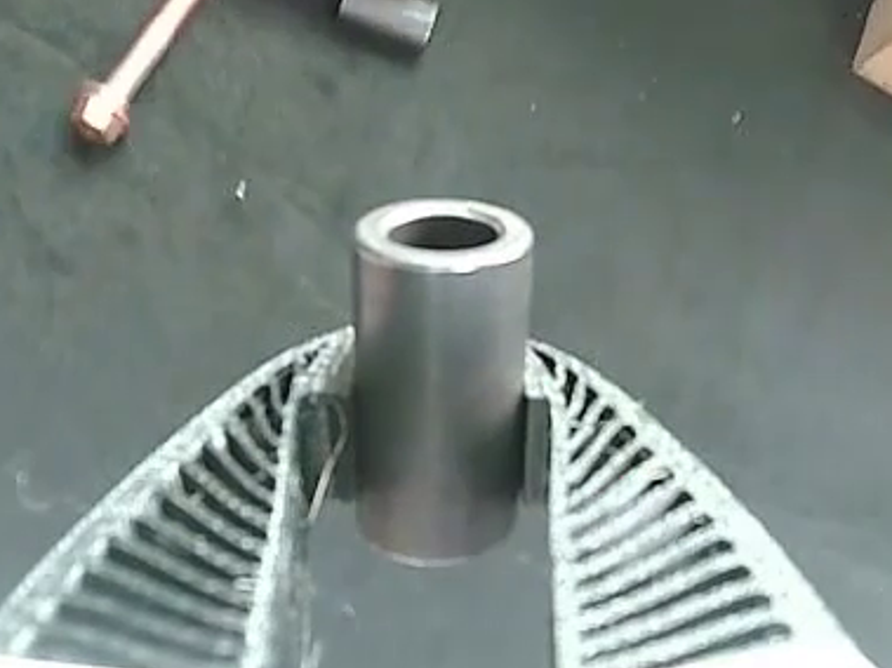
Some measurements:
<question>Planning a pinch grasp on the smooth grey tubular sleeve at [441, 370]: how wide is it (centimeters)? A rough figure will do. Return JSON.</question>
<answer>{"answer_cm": 2}</answer>
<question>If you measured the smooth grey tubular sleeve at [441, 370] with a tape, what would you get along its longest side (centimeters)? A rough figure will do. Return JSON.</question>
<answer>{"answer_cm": 4}</answer>
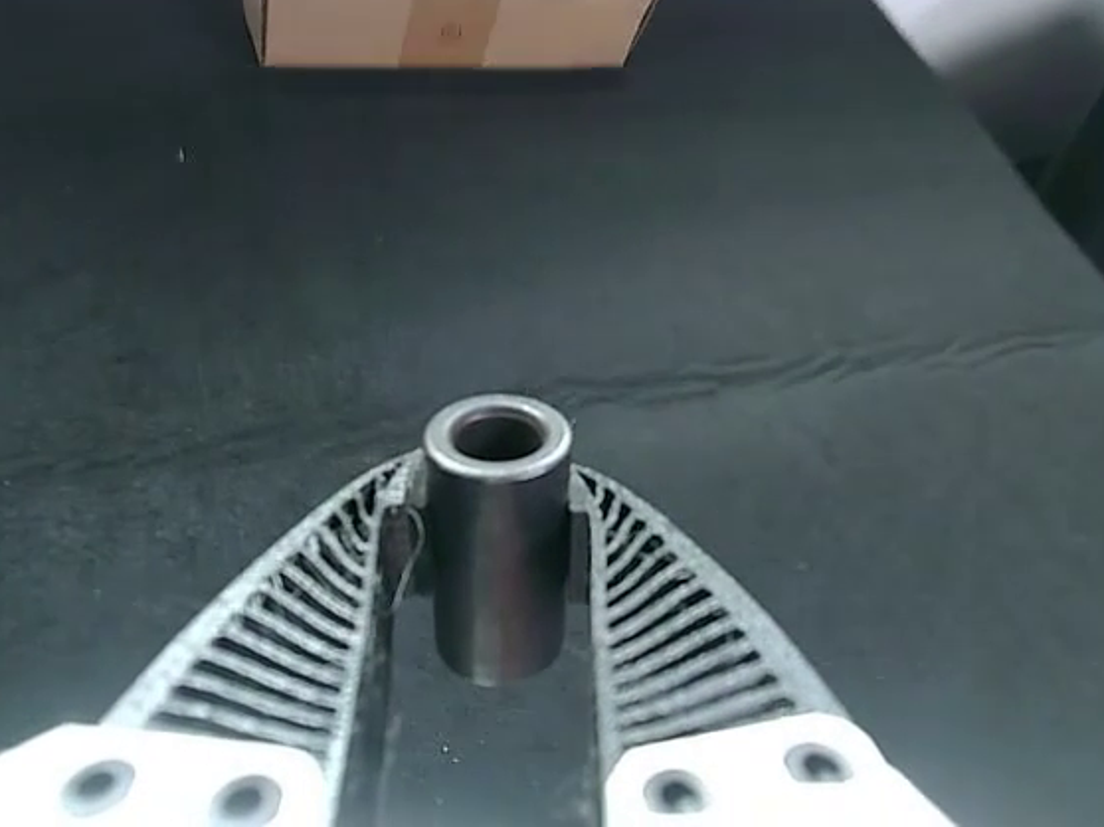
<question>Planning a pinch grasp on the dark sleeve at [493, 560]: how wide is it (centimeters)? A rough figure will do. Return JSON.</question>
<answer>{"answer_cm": 2}</answer>
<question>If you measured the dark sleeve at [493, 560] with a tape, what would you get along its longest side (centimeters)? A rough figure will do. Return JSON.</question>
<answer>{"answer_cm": 4}</answer>
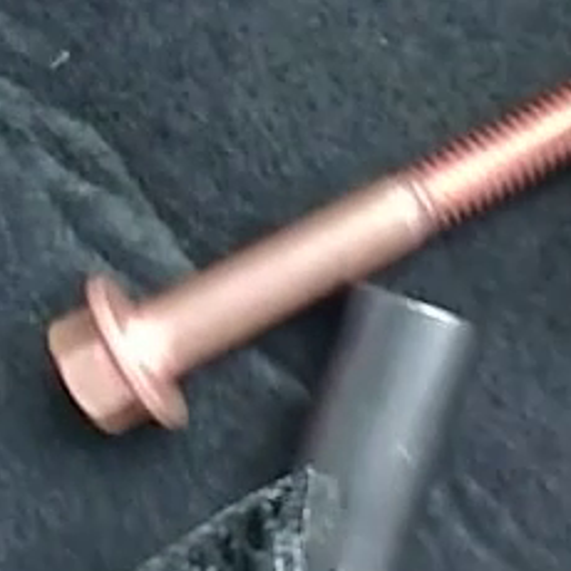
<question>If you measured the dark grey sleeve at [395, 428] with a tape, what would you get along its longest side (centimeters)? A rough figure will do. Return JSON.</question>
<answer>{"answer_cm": 3}</answer>
